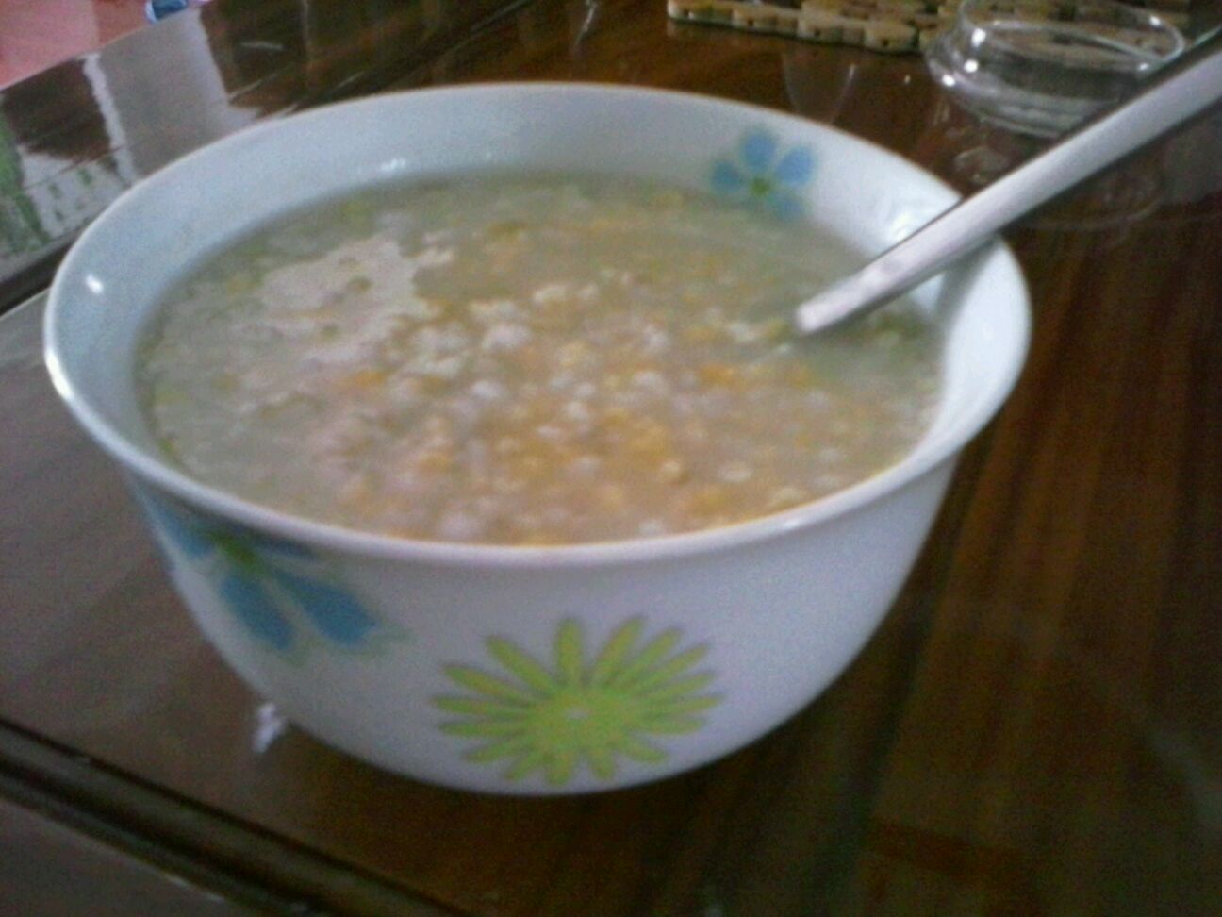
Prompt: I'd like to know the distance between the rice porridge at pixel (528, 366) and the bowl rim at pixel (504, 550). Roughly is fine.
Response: 9 centimetres.

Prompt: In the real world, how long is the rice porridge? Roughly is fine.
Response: 12 centimetres.

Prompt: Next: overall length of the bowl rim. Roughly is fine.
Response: 11 centimetres.

